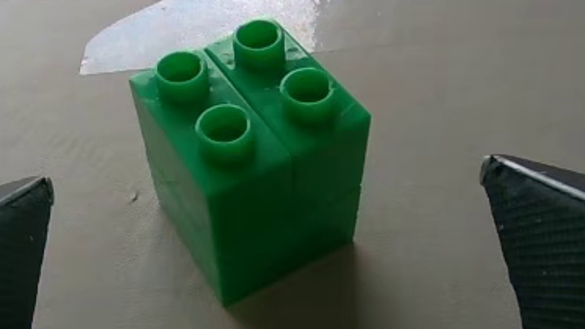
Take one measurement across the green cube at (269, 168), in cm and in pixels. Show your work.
Actual size ≈ 5.0 cm
Edge pixels: (206, 49), (317, 258)
Size in the image = √((317 − 206)² + (258 − 49)²) = 237 px
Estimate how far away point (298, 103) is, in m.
0.108
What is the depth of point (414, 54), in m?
0.179
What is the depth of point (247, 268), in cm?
12.3
